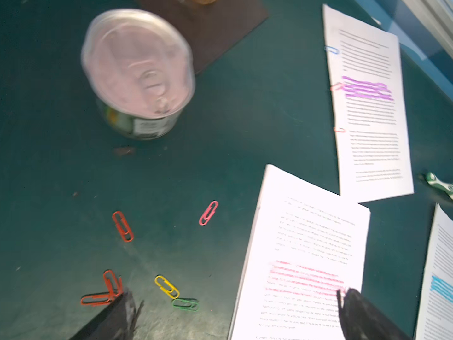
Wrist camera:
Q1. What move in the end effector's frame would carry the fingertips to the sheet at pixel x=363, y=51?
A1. right by 8.8 inches / up by 4.0 inches / forward by 14.4 inches

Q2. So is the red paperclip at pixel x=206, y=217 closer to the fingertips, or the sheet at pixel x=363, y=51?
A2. the red paperclip

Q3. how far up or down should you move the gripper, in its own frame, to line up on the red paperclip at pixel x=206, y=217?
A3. down by 2.1 inches

